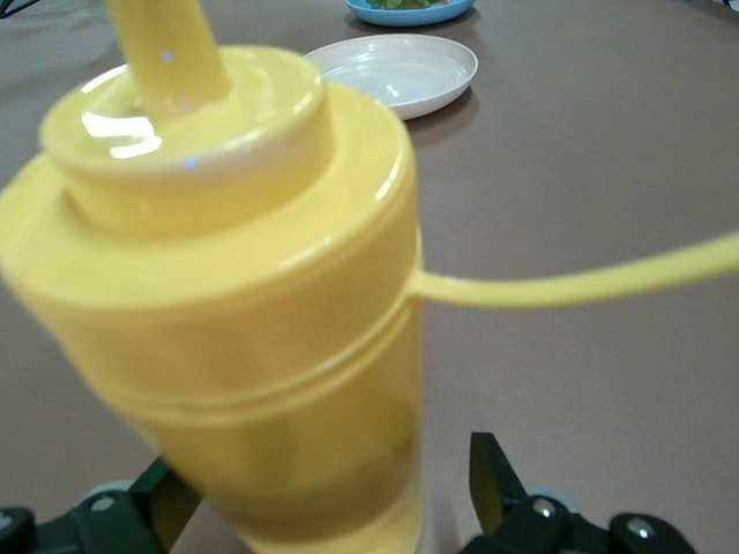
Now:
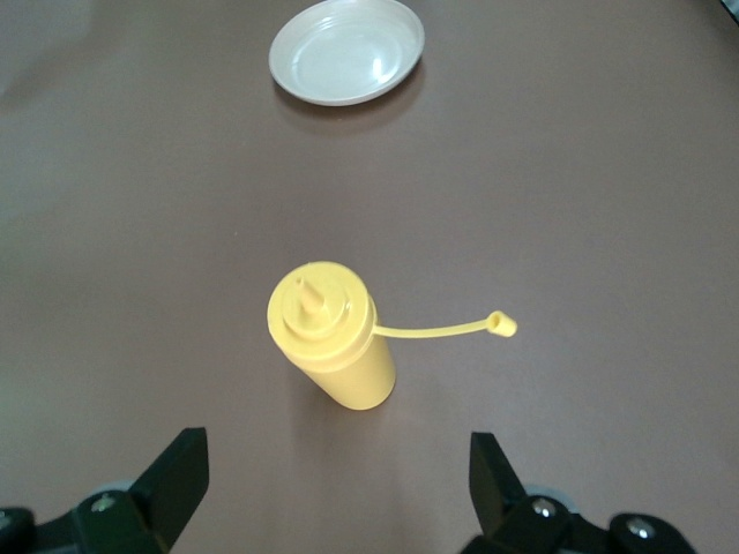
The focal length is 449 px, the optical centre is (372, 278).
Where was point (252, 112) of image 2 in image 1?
hidden
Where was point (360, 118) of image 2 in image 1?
hidden
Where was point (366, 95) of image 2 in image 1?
[400, 110]
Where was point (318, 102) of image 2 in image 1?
hidden
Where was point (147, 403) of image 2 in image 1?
out of view
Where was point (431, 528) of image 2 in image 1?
out of view
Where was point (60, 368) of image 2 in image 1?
out of view
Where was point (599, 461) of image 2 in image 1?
out of view
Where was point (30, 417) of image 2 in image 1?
out of view
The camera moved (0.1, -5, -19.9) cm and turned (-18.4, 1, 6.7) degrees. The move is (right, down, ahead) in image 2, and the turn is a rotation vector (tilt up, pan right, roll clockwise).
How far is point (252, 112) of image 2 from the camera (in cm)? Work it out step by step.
Match in image 1: hidden, so can't triangulate
Depth ≈ 56.7 cm
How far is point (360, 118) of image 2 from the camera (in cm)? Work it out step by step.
Match in image 1: hidden, so can't triangulate
Depth ≈ 53.4 cm
